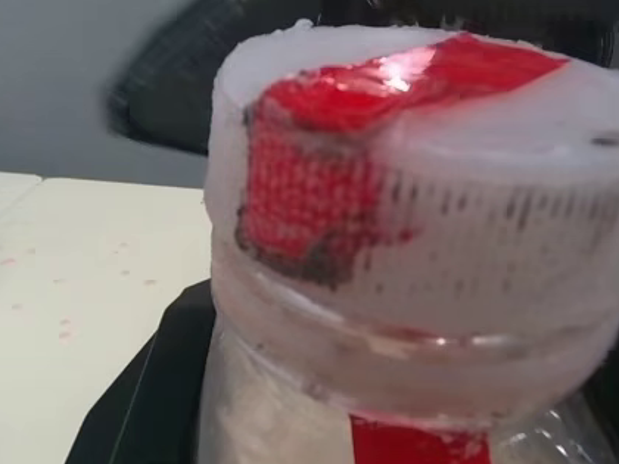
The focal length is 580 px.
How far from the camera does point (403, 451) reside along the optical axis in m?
0.059

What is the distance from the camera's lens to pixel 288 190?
0.061 metres

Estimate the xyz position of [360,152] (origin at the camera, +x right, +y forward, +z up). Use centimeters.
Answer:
(0.5, 5.8, 0.8)

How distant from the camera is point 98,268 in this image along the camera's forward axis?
1.411 ft

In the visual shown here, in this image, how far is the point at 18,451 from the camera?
27.1cm

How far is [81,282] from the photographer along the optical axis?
41.2cm

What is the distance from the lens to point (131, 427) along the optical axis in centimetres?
6.3

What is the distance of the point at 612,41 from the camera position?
0.105 metres

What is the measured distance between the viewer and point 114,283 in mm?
415

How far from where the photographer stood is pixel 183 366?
68mm

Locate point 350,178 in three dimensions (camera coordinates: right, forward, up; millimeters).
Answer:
(4, 59, 5)
